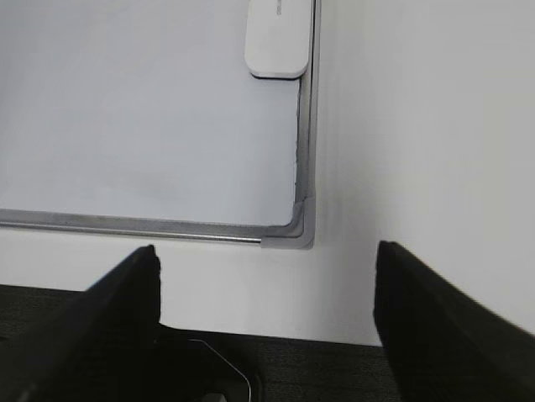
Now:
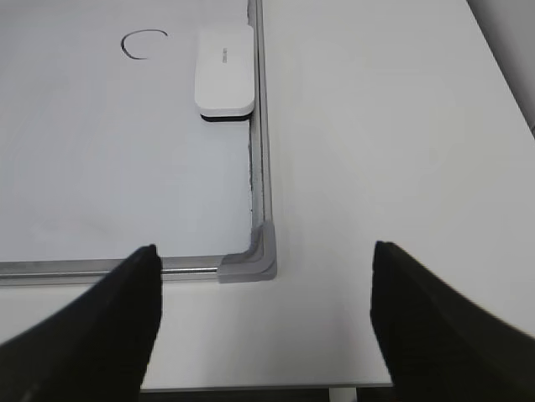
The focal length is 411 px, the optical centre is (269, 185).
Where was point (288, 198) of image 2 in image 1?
[330, 172]
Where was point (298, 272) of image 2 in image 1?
[333, 247]
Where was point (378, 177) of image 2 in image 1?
[423, 155]
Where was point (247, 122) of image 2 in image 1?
[297, 82]
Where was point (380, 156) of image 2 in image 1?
[429, 132]
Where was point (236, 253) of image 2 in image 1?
[278, 225]
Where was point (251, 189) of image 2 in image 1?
[296, 161]
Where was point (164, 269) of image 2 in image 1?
[212, 236]
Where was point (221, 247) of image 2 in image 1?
[264, 218]
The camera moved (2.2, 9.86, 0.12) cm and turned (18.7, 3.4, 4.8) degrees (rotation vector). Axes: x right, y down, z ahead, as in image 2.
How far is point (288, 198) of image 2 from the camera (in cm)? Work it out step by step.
Match in image 1: (330, 172)
Lens distortion: small
Without the rotation = (330, 172) rotated by (-18.7, -3.4, -4.8) degrees = (312, 305)
Parallax in y = 305 - 198 = 107 px
Pixels from centre = 305 - 185 = 120 px
Depth = (focal length × move down - pixels from centre × move ahead) / parallax = (411 × 9.86 - 120 × 0.12) / 107 = (4052.46 - 14.4) / 107 = 4038.06 / 107 = 37.7 cm
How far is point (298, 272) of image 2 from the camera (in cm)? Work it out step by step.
Match in image 1: (333, 247)
Lens distortion: small
Without the rotation = (333, 247) rotated by (-18.7, -3.4, -4.8) degrees = (325, 390)
Parallax in y = 390 - 272 = 118 px
Pixels from centre = 390 - 185 = 205 px
Depth = (focal length × move down - pixels from centre × move ahead) / parallax = (411 × 9.86 - 205 × 0.12) / 118 = (4052.46 - 24.6) / 118 = 4027.86 / 118 = 34.1 cm
